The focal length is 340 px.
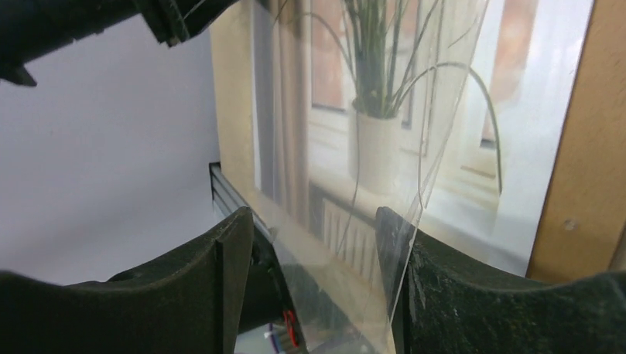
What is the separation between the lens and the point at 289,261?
34.6cm

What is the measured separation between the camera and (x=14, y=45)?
0.772ft

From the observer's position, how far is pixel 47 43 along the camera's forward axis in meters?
0.246

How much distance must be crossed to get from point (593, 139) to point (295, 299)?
296 mm

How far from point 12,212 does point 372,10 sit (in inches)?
21.46

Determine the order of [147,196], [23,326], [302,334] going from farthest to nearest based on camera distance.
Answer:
[147,196], [302,334], [23,326]

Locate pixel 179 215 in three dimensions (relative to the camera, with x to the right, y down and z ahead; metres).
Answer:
(-0.233, 0.067, 0.590)

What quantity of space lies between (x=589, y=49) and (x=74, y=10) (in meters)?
0.298

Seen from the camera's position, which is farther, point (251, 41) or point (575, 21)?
point (251, 41)

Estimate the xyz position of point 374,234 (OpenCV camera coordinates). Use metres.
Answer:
(0.039, 0.036, 0.210)

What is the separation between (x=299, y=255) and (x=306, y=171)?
0.092 meters

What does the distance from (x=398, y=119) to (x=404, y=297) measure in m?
0.099

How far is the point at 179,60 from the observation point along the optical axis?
1.632ft

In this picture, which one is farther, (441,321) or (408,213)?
(408,213)

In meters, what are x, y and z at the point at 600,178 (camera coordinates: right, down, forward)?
(0.091, 0.001, 0.103)

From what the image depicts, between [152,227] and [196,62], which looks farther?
[152,227]

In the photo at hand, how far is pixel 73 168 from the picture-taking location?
482 mm

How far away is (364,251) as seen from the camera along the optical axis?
0.221 metres

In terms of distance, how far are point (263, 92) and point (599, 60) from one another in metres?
0.271

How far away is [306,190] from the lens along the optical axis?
28.3 cm

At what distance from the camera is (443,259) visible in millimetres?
86

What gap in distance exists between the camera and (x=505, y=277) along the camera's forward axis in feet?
0.233

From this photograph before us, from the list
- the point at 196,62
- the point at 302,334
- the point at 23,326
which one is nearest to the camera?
the point at 23,326
